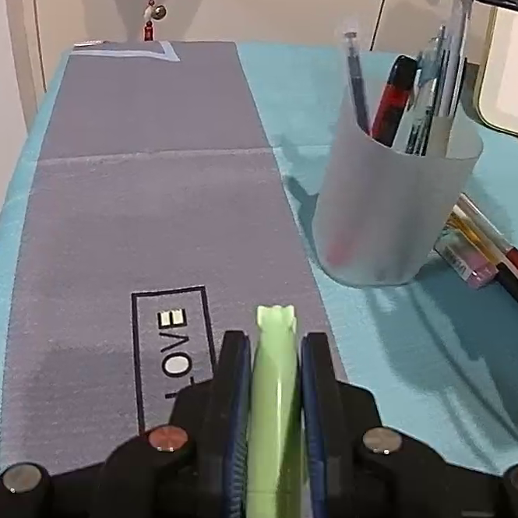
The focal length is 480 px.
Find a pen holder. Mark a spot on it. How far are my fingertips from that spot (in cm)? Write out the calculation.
Where the fingertips would meet: at (281, 351), depth ≈ 13.1 cm
Pen holder: at (385, 205), depth ≈ 22.5 cm
Forward = object depth - fingertip depth = 22.5 - 13.1 = 9.4 cm
Right of the fingertips ≈ 5.0 cm
Down from the fingertips ≈ -4.5 cm
Distance = √(forward² + right² + down²) = √(9.4² + 5.0² + (-4.5)²) = 11.6 cm
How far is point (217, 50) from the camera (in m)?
0.457
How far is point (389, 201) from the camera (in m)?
0.223
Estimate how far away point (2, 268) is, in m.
0.236
